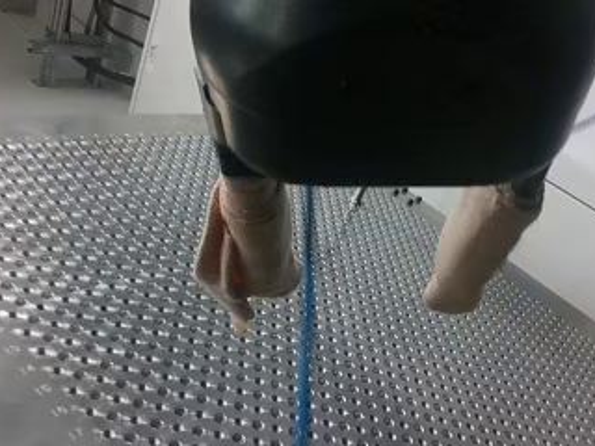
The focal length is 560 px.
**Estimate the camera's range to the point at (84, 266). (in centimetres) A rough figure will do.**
Around 49 centimetres

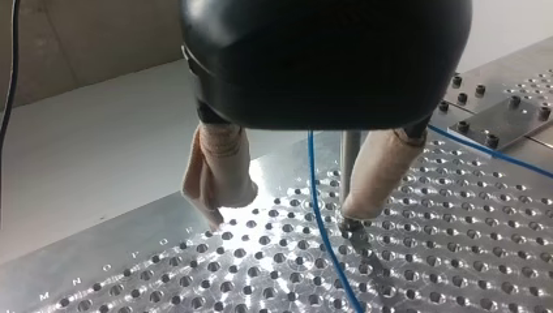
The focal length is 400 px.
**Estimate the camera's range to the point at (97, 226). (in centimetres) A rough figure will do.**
Around 31 centimetres

